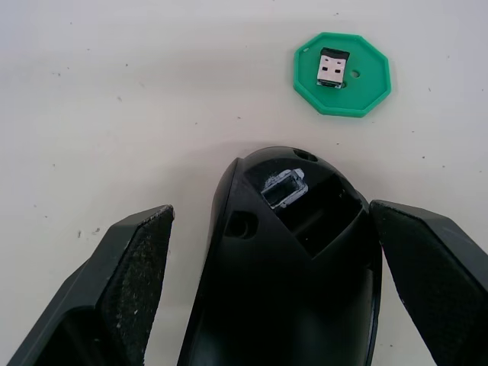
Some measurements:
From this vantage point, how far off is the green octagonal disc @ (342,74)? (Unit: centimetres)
approx. 13.6 centimetres
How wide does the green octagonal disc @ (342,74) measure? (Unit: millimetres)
approx. 44 millimetres
